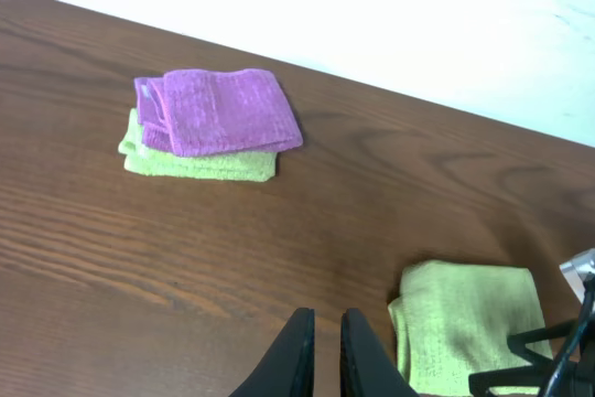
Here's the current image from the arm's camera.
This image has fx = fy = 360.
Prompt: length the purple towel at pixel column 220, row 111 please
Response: About 15.1cm

